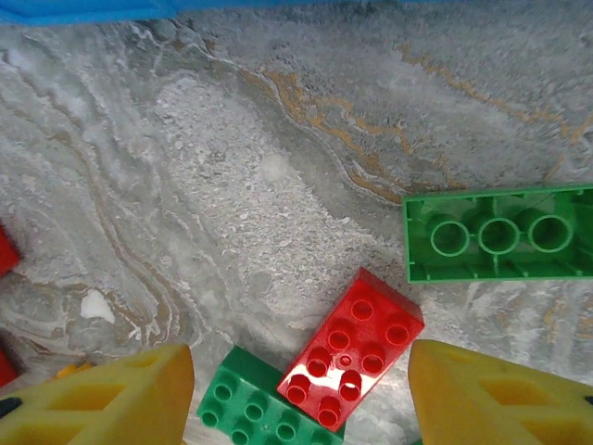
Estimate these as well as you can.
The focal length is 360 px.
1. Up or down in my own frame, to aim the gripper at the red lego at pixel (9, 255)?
down
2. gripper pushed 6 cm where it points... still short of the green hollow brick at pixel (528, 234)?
no
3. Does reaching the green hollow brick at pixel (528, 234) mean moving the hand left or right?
right
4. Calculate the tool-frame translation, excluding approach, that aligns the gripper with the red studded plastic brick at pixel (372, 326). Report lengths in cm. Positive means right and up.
[2.9, -2.8]
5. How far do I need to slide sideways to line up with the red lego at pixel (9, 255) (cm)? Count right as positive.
-15.9
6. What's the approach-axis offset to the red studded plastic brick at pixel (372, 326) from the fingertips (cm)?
4.4
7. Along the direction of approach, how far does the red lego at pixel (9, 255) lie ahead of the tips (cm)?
10.2
